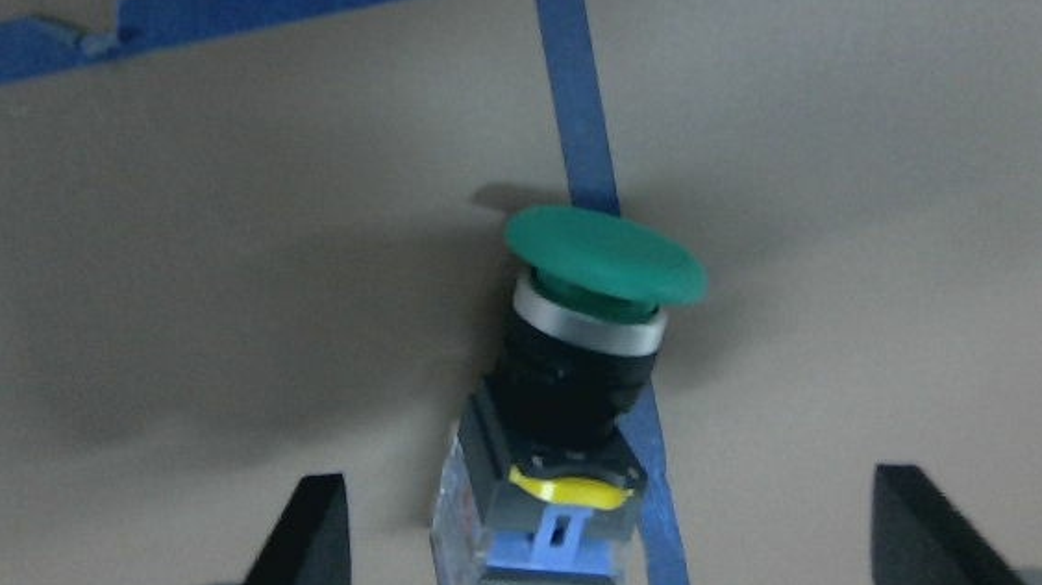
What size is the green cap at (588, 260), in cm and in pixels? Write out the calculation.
Physical size ≈ 3.8 cm
Endpoints: (506, 233), (699, 297)
Apparent size = √((699 - 506)² + (297 - 233)²) = 203 px
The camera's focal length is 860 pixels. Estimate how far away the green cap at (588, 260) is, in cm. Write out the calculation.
Depth = focal length · physical size / apparent size = 860 · 3.8 / 203 = 16.1 cm
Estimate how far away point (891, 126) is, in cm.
19.4
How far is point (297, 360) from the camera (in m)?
0.174
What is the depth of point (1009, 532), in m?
0.232
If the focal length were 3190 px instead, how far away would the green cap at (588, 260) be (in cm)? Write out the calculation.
Depth = focal length · physical size / apparent size = 3190 · 3.8 / 203 = 59.7 cm
